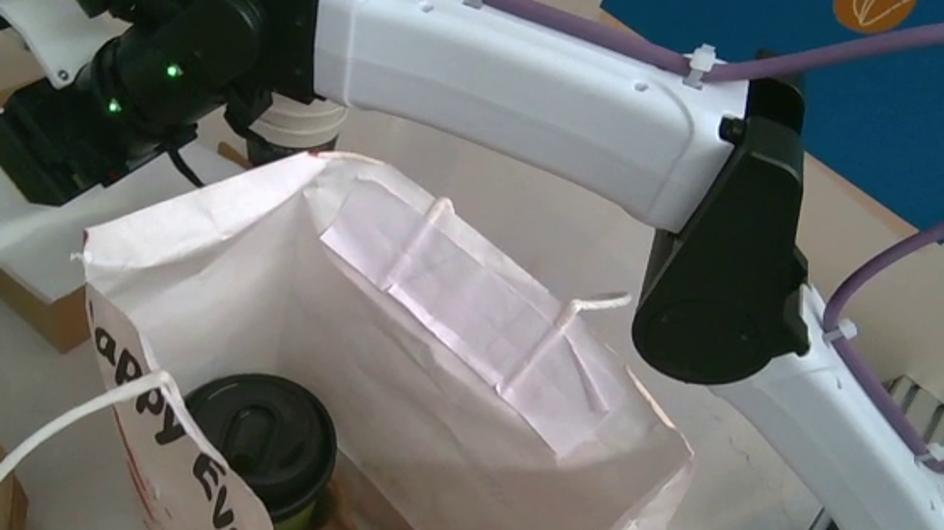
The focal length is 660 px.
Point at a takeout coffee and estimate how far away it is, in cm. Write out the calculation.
Pixel: (265, 446)
Endpoints: (233, 376), (321, 499)
Size in the image = √((321 - 233)² + (499 - 376)²) = 151 px
Real size ≈ 8.2 cm
Distance from the camera = focal length × real size / size in the image = 660 × 8.2 / 151 = 35.8 cm
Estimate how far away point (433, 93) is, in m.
0.285
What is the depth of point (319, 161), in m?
0.283
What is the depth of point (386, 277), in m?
0.299
